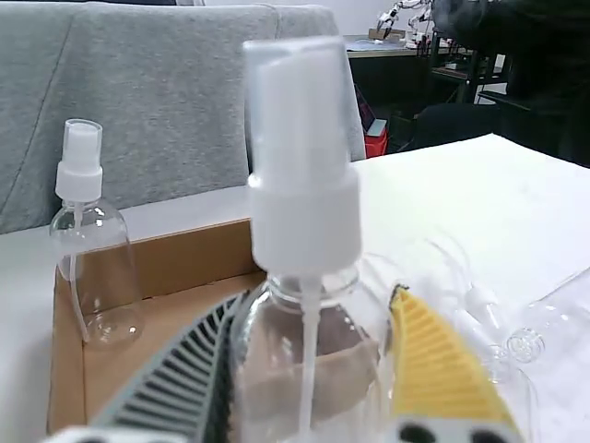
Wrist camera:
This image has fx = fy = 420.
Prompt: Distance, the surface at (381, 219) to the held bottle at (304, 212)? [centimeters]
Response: 34.5 centimeters.

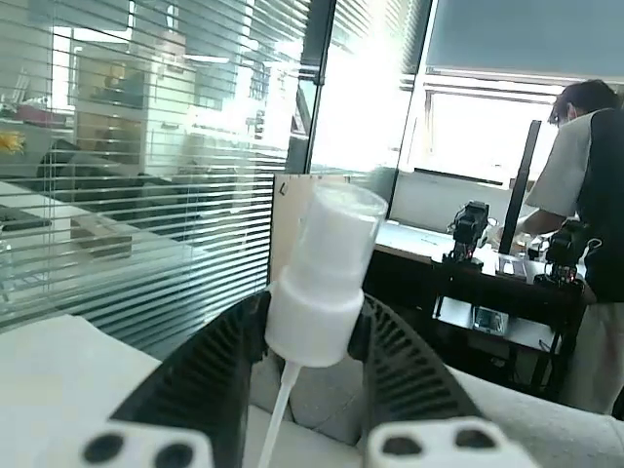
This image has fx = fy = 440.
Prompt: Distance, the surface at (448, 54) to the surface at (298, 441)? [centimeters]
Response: 238.1 centimeters.

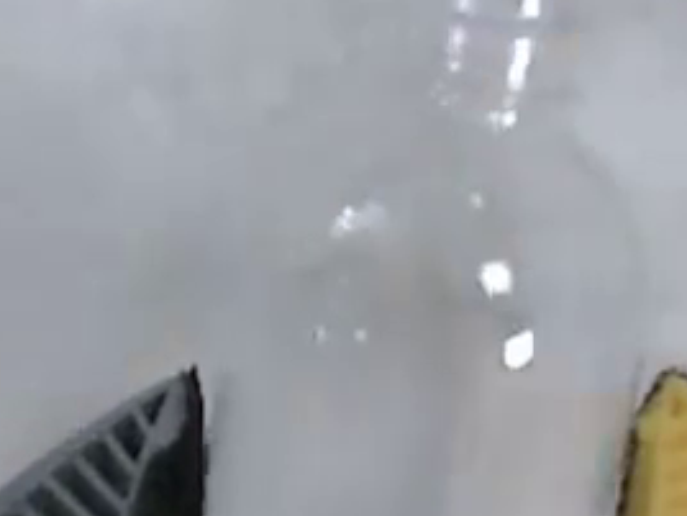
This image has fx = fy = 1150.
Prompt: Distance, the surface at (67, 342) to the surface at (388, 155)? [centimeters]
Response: 4.5 centimeters.

